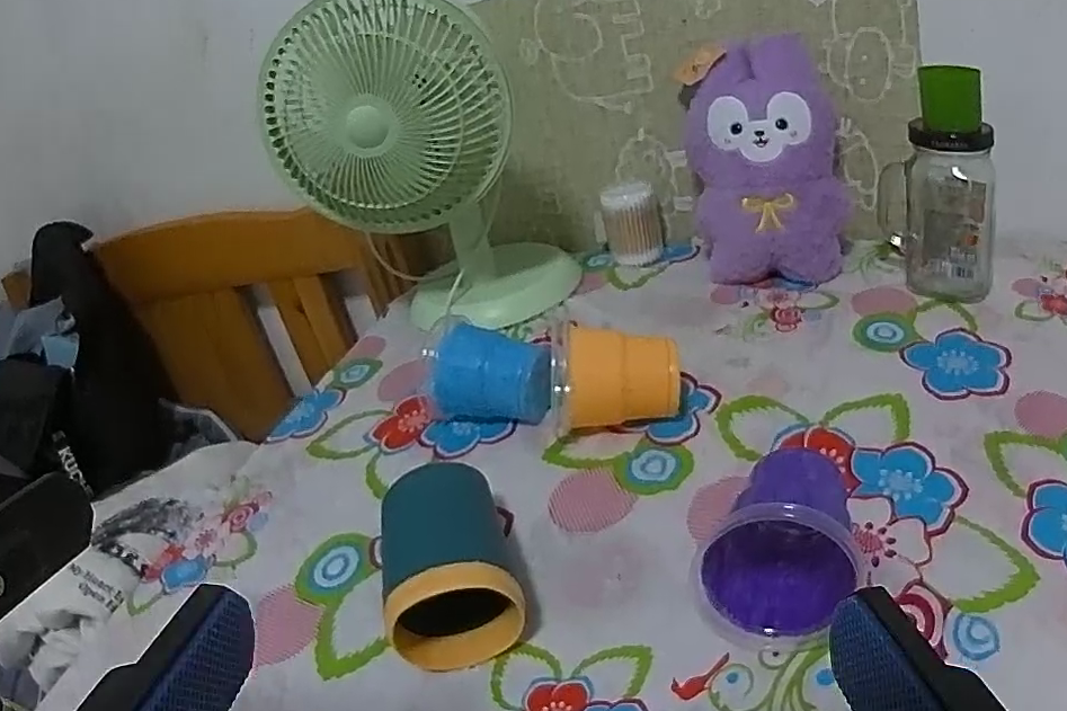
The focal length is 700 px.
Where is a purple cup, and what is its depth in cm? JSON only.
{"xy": [774, 570], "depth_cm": 30.7}
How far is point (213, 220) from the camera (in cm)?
82.7
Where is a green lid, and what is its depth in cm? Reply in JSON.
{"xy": [950, 88], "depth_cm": 41.3}
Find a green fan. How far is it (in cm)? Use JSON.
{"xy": [380, 88], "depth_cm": 48.1}
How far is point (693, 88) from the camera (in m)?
0.605
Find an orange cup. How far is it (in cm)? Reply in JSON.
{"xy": [618, 378], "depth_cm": 42.5}
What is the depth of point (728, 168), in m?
0.553
